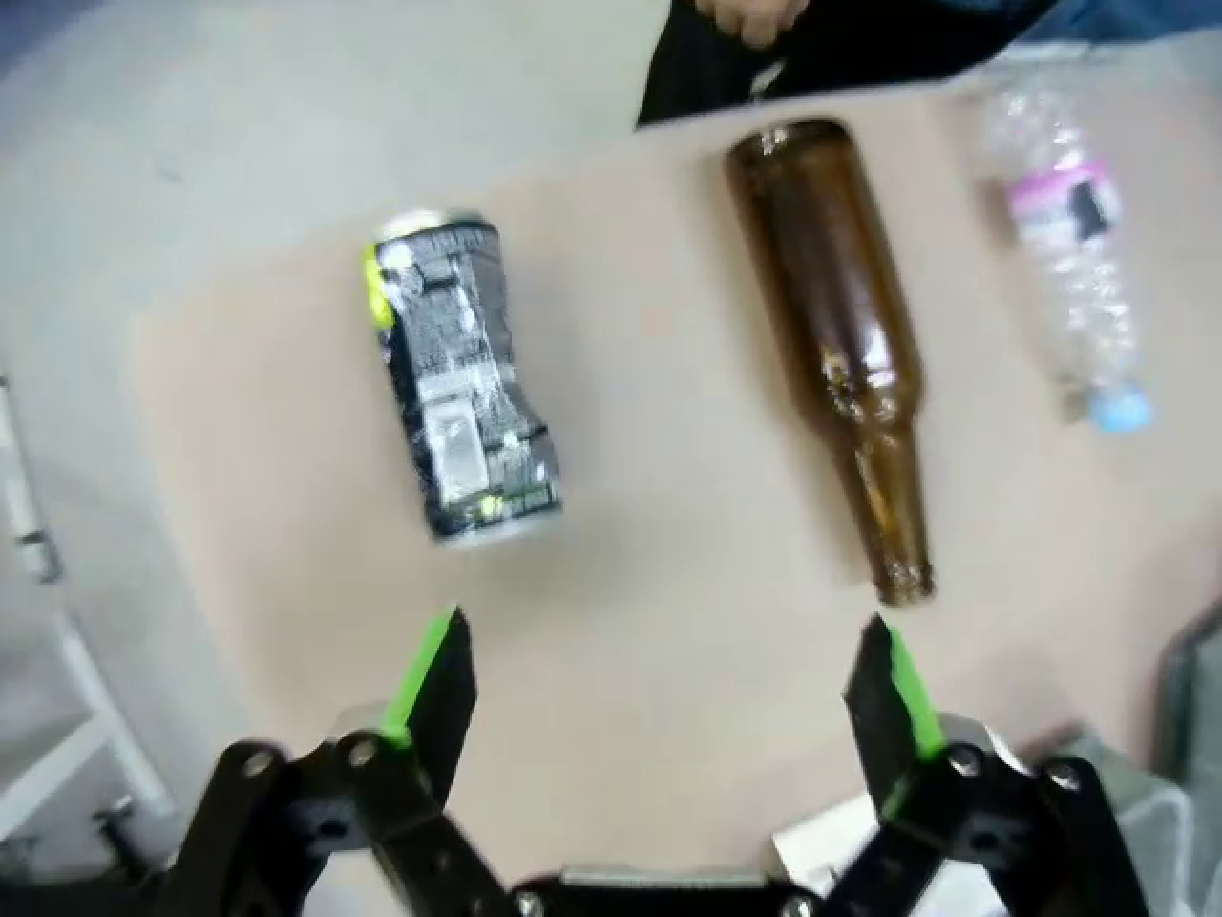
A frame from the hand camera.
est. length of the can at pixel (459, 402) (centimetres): 11.8
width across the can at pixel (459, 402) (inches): 1.7
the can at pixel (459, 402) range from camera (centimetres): 23.4
